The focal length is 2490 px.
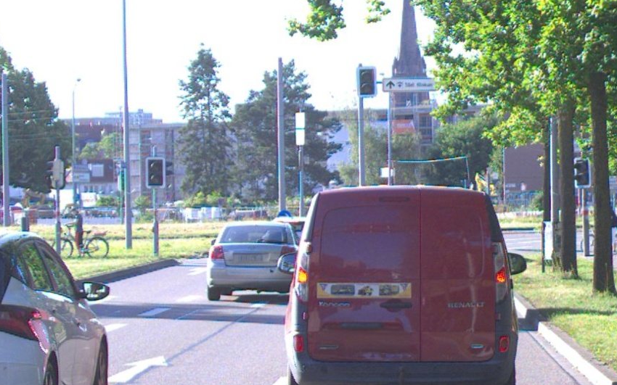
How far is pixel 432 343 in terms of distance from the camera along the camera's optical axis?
18.0 meters

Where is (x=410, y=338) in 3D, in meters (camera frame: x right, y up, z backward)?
(0.74, -1.05, -17.99)

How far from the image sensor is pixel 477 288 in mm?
18005

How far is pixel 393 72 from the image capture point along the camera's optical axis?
78986 mm

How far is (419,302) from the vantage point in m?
18.0

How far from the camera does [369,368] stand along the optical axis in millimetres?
18047

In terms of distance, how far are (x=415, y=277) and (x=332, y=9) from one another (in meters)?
18.4

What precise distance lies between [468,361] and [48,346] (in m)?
3.87

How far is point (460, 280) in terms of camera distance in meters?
18.0

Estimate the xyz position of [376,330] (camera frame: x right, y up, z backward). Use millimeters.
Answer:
(493, -994, -18009)

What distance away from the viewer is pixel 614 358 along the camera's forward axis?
25214mm

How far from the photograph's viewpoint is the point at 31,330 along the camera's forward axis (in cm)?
1516

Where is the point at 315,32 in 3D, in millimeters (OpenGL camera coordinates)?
(98, 2284, -35985)

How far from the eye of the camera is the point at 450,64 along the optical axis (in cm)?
6587
